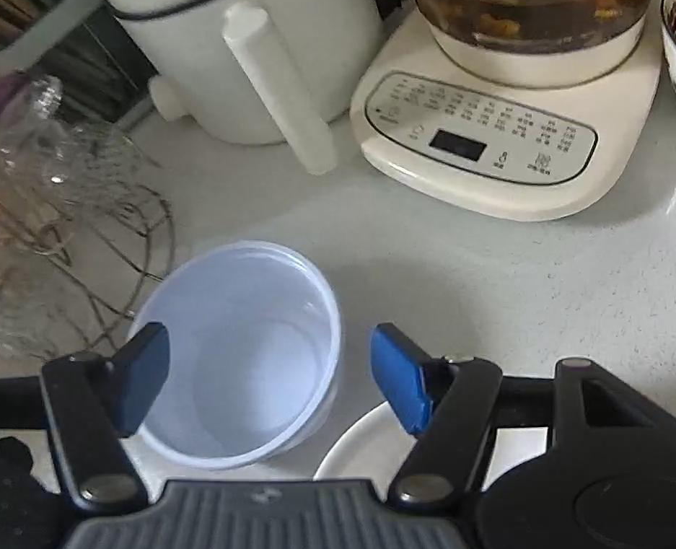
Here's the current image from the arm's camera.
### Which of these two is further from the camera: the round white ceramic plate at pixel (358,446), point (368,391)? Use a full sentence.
Comparing point (368,391) and the round white ceramic plate at pixel (358,446), the more distant object is point (368,391).

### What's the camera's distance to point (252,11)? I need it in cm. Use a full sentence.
The estimated depth of point (252,11) from the camera is 23.0 centimeters.

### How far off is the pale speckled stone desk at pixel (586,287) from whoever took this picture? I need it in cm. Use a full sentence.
The pale speckled stone desk at pixel (586,287) lies at roughly 25.1 centimeters from the camera.

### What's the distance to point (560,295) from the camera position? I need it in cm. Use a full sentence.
From the lens, point (560,295) is about 25.4 centimeters away.

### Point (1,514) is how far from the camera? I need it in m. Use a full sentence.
The estimated depth of point (1,514) from the camera is 0.047 meters.

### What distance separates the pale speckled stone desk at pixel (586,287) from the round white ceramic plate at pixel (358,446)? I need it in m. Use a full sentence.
The direct distance between the pale speckled stone desk at pixel (586,287) and the round white ceramic plate at pixel (358,446) works out to 0.138 meters.

